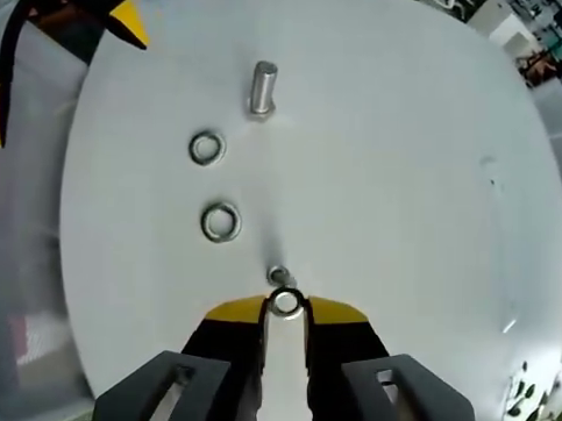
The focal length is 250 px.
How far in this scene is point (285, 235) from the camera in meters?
0.218

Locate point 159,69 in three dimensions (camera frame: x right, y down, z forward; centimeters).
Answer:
(-14.1, -16.2, 22.8)

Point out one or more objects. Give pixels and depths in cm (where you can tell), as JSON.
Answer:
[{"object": "small washer", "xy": [294, 295]}, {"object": "small bolt", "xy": [279, 276], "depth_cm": 20.2}]

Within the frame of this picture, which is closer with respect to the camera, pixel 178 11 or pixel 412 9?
pixel 178 11

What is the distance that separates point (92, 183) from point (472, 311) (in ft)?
1.576

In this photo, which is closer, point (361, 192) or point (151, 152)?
point (151, 152)

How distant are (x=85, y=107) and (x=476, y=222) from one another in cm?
52.4

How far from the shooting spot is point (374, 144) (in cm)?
25.2

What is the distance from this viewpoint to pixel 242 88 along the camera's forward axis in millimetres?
238

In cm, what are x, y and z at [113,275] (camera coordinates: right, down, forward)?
(-15.3, 6.3, 18.4)

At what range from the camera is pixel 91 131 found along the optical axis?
0.202 m

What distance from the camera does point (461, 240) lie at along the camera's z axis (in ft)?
0.829

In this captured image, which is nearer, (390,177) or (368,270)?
(368,270)

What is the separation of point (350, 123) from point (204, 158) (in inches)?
6.28

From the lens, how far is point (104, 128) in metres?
0.205

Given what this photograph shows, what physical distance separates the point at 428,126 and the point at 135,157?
1.162ft

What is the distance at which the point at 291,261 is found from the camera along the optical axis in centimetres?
21.4

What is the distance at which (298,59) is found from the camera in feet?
0.849
